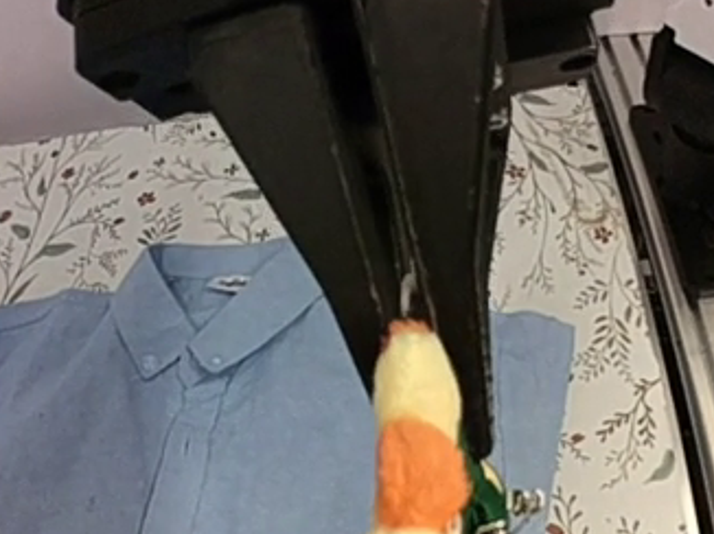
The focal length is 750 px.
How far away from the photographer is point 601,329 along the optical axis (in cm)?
47.7

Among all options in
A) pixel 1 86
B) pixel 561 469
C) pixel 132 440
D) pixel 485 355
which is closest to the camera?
pixel 485 355

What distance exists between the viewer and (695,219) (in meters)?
0.503

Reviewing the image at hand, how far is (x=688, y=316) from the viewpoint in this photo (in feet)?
1.540

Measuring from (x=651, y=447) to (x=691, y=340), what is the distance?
8.5 cm

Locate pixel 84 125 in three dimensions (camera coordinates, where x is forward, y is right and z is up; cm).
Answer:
(78.2, -30.4, 15.4)

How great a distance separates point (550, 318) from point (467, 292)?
15.25 inches

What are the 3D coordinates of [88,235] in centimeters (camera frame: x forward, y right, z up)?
(61.2, -23.0, 2.6)

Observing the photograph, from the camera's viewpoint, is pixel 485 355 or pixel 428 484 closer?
pixel 428 484

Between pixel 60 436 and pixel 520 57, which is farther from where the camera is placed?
pixel 60 436

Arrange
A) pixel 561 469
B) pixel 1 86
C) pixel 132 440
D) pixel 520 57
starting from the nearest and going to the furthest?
1. pixel 520 57
2. pixel 561 469
3. pixel 132 440
4. pixel 1 86

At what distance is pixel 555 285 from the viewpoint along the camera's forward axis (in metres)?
0.505

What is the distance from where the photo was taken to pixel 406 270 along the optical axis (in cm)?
11.5

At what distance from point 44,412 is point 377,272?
1.442 ft

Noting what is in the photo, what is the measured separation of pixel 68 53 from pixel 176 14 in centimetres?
67.9

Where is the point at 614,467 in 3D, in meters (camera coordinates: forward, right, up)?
(0.414, 0.151, -0.120)

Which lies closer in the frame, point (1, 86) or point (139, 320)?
point (139, 320)

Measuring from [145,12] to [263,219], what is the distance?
1.569ft

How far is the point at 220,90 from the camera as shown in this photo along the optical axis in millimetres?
112

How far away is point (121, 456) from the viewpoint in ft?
1.507

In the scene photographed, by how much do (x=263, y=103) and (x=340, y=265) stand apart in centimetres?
2.7

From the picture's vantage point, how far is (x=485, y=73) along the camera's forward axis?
104 mm

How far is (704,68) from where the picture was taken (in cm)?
41.3
